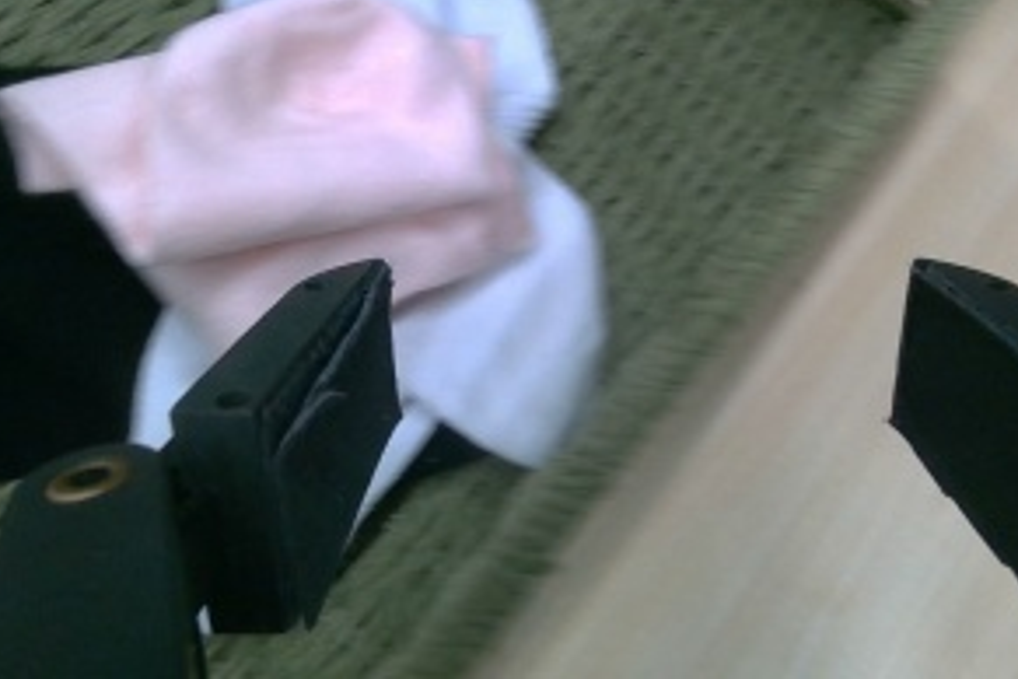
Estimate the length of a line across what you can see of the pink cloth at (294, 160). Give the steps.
True size ~ 10.0 cm
Endpoints: (102, 221), (483, 102)
Size in the image = sqrt((483 - 102)**2 + (221 - 102)**2) = 399 px
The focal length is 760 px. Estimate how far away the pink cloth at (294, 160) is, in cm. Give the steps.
Depth = focal length * true size / size in the image = 760 * 10.0 / 399 = 19.0 cm
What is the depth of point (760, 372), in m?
0.248
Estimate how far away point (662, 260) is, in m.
0.249
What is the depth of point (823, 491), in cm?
23.9
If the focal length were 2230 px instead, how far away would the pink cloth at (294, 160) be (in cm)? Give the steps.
Depth = focal length * true size / size in the image = 2230 * 10.0 / 399 = 55.9 cm
